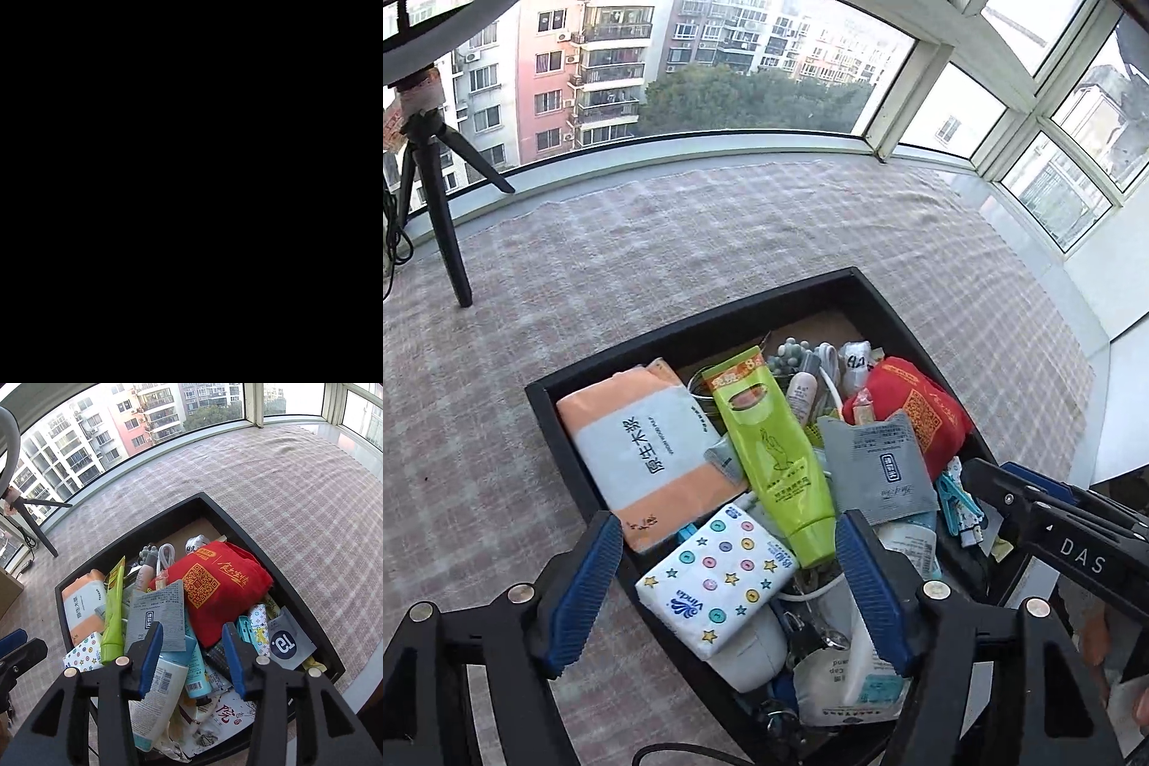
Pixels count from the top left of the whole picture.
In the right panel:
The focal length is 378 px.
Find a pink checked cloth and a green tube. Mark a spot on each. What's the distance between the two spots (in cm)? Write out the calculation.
Pink checked cloth: pixel (553, 275), depth ≈ 30.8 cm
Green tube: pixel (774, 452), depth ≈ 22.7 cm
Gap in the image plane ≈ 24.6 cm
Depth gap = 30.8 - 22.7 = 8.1 cm
Straight-line distance = sqrt(gap in the image plane^2 + depth gap^2) = sqrt(24.6^2 + 8.1^2) = 25.9 cm
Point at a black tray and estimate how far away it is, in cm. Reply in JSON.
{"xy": [676, 333], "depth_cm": 26.6}
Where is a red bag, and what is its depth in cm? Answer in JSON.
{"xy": [915, 410], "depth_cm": 25.2}
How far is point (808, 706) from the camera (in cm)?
18.9
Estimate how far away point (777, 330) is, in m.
0.343
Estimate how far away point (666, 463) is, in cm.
22.1
